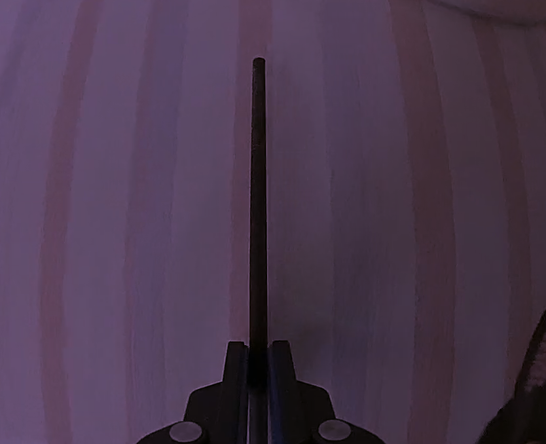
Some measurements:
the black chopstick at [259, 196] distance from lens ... 12.8 cm
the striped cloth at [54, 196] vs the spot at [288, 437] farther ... The striped cloth at [54, 196]
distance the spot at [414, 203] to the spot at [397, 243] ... 1.5 cm
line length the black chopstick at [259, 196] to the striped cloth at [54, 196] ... 8.0 cm
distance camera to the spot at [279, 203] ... 13.2 cm
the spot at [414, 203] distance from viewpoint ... 13.0 cm
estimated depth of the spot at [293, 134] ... 13.5 cm
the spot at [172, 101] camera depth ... 14.0 cm
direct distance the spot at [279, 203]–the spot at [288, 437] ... 7.9 cm
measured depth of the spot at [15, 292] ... 13.3 cm
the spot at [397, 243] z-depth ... 12.8 cm
